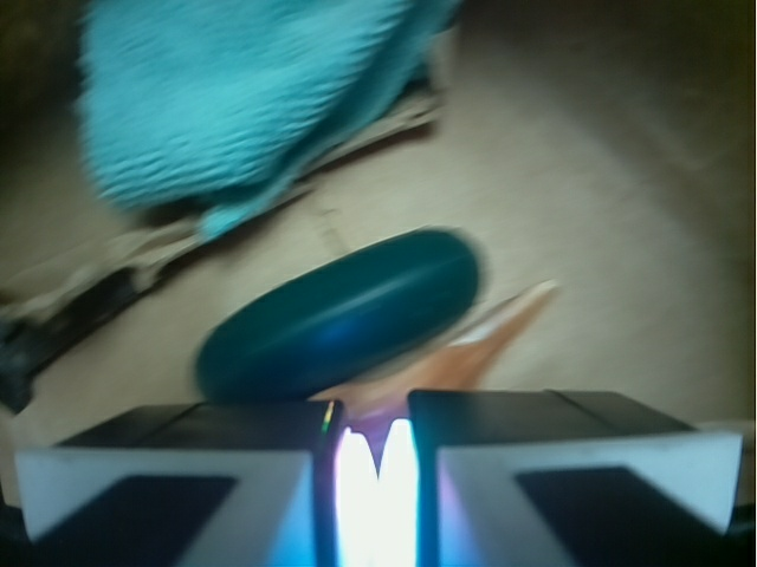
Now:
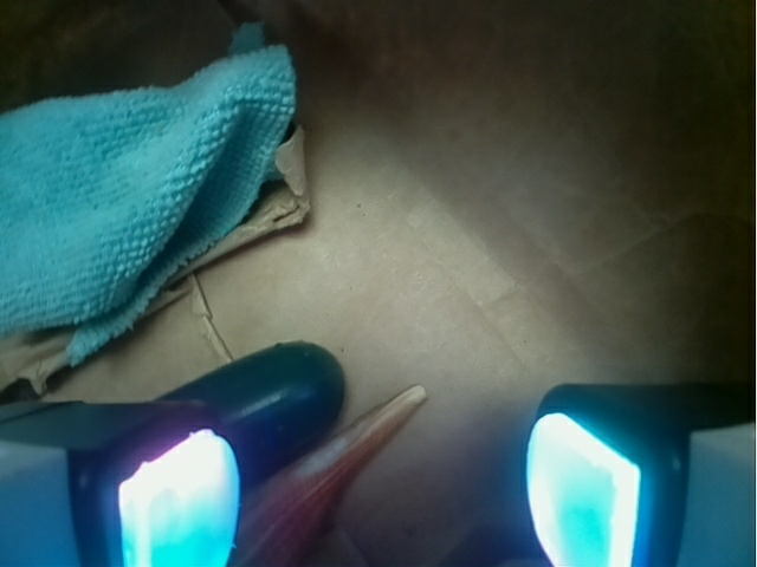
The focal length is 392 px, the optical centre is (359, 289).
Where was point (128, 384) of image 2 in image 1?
[246, 280]
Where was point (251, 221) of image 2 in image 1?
[388, 117]
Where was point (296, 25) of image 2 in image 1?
out of view
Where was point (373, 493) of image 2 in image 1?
[511, 384]
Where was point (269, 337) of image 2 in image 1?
[395, 231]
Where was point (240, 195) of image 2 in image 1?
[386, 84]
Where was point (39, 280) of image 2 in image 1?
[195, 135]
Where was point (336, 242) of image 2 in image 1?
[463, 146]
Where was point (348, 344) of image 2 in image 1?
[479, 240]
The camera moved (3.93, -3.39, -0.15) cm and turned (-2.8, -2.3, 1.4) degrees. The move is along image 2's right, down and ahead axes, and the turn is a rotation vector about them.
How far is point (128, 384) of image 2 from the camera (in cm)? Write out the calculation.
Match in image 1: (246, 280)
Lens distortion: too large to triangulate
Depth ~ 10.7 cm
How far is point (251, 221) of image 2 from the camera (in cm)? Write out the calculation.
Match in image 1: (388, 117)
Lens distortion: small
Without the rotation = (388, 117) rotated by (2.8, 2.3, -1.4) degrees = (400, 92)
Parallax in x = 400 - 251 = 149 px
Pixels from centre = 400 - 359 = 41 px
Depth = (focal length * move right - pixels from centre * move ahead) / parallax = (392 * 3.93 - 41 * (-0.15)) / 149 = (1540.56 - (-6.15)) / 149 = 1546.71 / 149 = 10.4 cm
